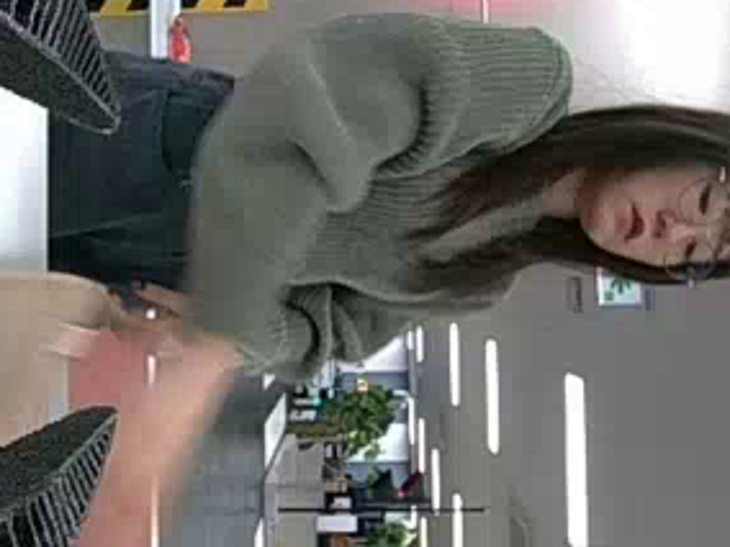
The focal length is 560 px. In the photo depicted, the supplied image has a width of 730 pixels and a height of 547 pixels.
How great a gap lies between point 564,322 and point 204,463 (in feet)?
9.54

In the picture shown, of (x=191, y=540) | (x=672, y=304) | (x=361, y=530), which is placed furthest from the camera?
(x=361, y=530)

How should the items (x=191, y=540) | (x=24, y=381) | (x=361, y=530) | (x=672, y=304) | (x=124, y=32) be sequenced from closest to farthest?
(x=24, y=381) < (x=124, y=32) < (x=672, y=304) < (x=191, y=540) < (x=361, y=530)

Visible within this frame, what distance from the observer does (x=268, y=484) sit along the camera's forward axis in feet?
21.46

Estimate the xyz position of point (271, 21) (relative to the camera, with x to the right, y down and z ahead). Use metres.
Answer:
(-0.361, -0.968, 2.103)

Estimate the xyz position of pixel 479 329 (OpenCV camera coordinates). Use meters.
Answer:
(1.463, 0.726, 7.267)

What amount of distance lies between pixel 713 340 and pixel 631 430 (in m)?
0.97

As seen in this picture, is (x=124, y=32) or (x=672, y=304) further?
(x=672, y=304)

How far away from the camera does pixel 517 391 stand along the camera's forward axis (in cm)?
560.8

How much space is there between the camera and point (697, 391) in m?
2.67

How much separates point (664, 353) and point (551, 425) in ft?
6.30

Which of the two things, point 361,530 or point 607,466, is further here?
point 361,530

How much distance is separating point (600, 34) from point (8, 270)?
7.271 feet

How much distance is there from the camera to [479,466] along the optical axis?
23.484 feet

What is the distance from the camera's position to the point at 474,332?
7.60 metres

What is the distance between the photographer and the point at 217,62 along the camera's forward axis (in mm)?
2093

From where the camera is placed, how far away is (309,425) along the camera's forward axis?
8.74 meters

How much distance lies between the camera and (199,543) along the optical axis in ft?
12.34

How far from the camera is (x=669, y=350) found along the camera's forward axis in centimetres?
290.4

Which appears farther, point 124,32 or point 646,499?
point 646,499

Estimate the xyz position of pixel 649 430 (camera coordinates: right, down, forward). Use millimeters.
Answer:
(1545, 855, 3107)

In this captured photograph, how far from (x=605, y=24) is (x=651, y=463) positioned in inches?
90.39

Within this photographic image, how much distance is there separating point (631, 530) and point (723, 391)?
4.259ft
